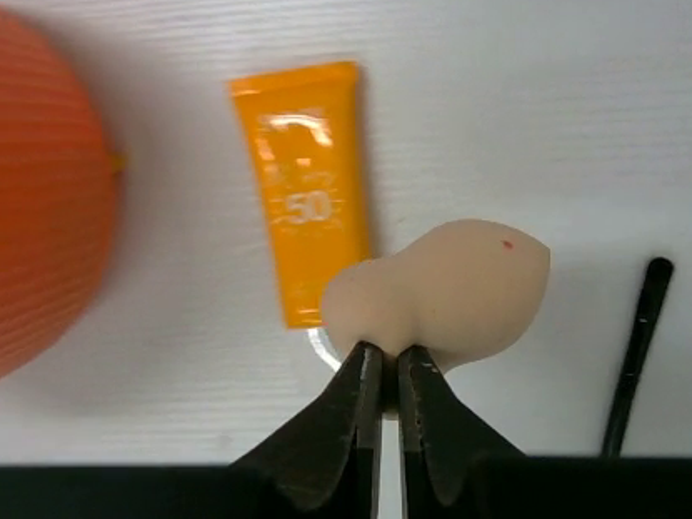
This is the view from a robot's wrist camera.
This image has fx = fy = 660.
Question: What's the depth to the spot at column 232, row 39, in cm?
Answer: 23.7 centimeters.

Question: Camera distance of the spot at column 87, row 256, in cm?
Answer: 22.6 centimeters.

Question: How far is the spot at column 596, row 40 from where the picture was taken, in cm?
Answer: 21.3 centimeters.

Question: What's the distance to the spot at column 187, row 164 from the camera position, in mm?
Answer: 250 millimeters.

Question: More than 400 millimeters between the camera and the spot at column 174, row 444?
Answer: Nope.

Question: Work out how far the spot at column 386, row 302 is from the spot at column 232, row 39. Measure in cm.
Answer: 13.8 centimeters.

